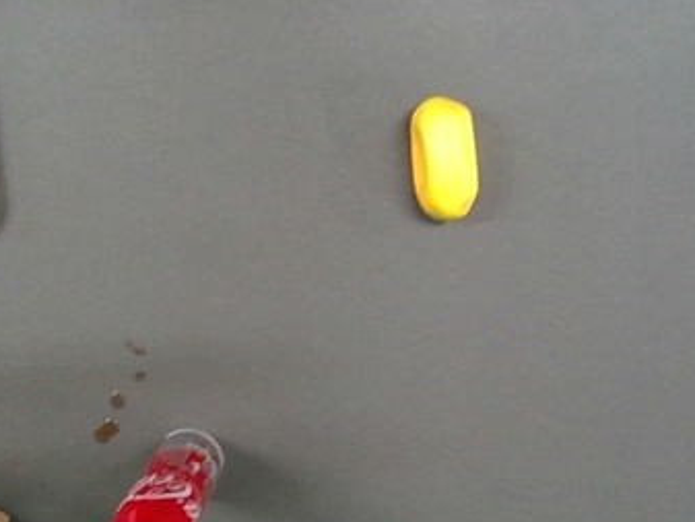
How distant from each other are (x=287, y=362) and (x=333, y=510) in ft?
0.427

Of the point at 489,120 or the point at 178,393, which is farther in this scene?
the point at 178,393

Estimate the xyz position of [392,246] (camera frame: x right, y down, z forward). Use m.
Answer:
(0.033, -0.010, 0.589)

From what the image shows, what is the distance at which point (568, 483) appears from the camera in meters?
0.621

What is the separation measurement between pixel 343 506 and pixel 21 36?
42.3cm

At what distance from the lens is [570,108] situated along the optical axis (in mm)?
569

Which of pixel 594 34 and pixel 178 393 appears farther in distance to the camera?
pixel 178 393

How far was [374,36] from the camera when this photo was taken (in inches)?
22.15

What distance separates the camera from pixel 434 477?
0.622 meters

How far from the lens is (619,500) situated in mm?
623

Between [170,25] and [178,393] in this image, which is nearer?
[170,25]

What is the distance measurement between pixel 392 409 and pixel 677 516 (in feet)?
0.819

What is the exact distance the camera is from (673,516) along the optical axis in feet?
2.048

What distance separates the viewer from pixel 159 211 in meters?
0.588

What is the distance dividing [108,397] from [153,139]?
20.2 centimetres

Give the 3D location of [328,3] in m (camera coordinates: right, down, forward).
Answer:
(-0.013, -0.177, 0.559)

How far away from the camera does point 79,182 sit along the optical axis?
585 mm

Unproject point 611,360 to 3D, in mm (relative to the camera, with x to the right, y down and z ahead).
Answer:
(202, 76, 601)

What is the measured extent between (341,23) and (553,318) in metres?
0.264

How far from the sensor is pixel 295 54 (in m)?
0.566

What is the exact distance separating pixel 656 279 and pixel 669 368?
2.82 inches
